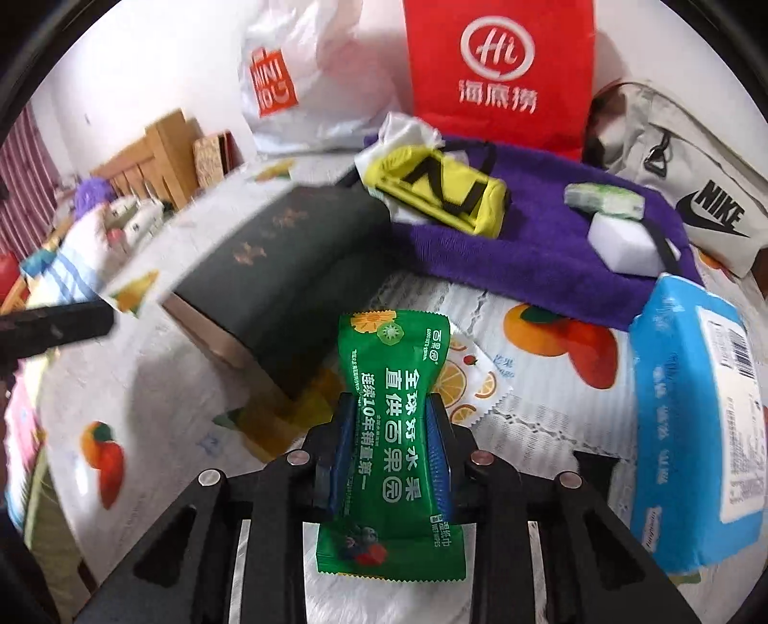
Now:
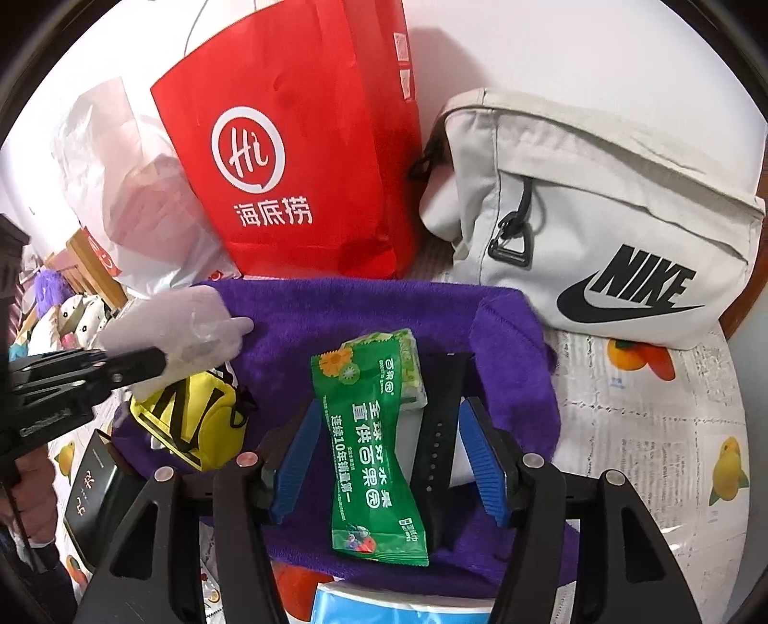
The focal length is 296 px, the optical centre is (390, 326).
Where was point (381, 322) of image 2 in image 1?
hidden
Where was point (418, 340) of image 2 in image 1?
hidden
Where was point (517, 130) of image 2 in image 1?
[662, 105]
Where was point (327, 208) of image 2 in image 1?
[549, 106]
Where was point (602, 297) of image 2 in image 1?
[699, 208]
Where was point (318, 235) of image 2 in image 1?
[532, 123]
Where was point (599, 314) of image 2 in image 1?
[697, 220]
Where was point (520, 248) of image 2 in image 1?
[661, 166]
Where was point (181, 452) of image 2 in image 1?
[448, 215]
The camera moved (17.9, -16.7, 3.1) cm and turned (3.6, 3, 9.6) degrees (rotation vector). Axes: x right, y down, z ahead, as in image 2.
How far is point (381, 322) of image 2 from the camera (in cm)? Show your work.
Same point in image 1: hidden, so can't triangulate
Depth: about 24.8 cm
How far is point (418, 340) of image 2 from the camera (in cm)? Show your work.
Same point in image 1: hidden, so can't triangulate
Depth: about 23.3 cm
